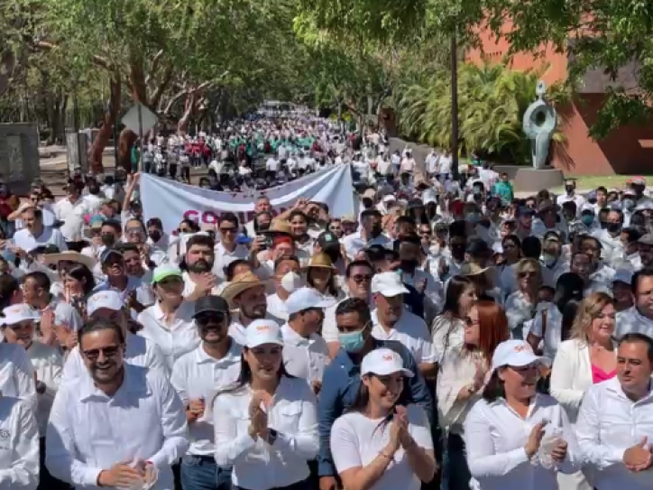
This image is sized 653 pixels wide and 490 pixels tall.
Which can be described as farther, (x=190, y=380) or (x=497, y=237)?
(x=497, y=237)

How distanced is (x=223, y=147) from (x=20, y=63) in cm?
2576

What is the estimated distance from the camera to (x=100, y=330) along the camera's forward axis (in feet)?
14.0

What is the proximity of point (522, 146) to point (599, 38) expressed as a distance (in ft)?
82.4

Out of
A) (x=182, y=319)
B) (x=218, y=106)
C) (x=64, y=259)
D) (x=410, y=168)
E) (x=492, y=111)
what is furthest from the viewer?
(x=218, y=106)

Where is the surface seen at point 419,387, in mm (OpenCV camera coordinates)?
(486, 742, 5150)

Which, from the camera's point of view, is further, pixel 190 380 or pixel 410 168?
pixel 410 168

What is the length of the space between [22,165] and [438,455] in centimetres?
2786

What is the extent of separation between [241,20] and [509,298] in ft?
44.2

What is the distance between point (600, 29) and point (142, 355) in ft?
25.9

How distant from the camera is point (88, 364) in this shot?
428 cm

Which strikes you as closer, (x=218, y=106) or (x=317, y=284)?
(x=317, y=284)

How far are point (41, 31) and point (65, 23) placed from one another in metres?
2.43

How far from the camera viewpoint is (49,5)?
741 inches

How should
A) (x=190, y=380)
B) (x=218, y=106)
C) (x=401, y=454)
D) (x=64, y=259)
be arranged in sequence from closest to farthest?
(x=401, y=454), (x=190, y=380), (x=64, y=259), (x=218, y=106)

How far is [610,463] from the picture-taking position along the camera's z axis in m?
4.63

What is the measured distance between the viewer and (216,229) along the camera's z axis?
12.2m

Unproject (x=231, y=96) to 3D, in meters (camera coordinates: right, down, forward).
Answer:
(-5.35, -8.36, 55.55)

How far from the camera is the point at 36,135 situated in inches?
1305

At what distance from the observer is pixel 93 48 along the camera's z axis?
19693mm

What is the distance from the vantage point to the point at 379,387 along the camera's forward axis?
14.0 feet

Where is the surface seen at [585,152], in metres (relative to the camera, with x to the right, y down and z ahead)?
(8.97, -3.18, 34.28)

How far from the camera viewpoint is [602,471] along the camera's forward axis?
4734mm
